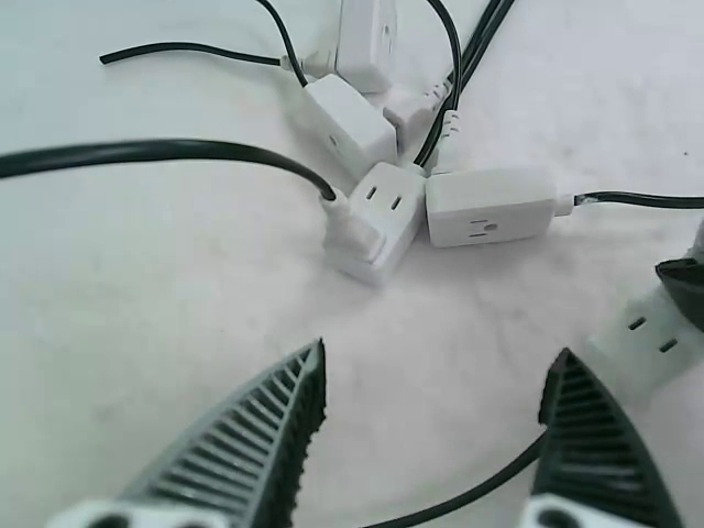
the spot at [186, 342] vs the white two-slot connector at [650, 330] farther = the spot at [186, 342]
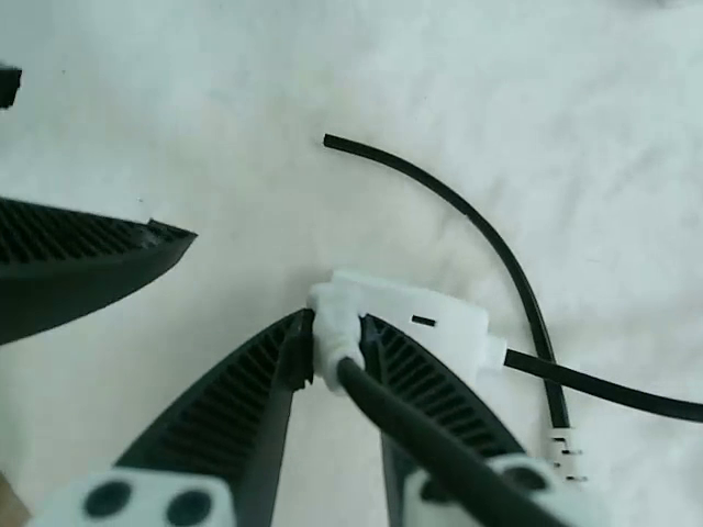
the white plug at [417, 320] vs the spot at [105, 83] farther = the spot at [105, 83]
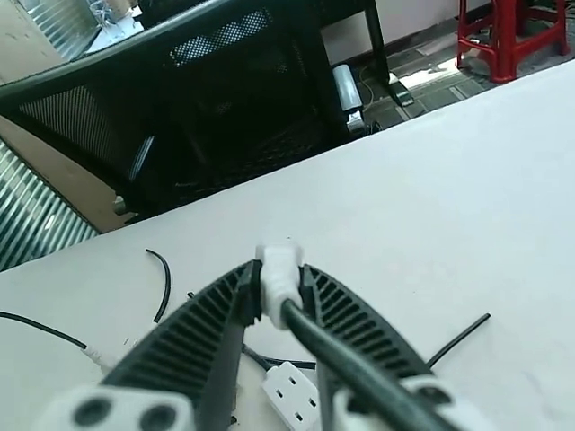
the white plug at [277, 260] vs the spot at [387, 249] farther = the spot at [387, 249]
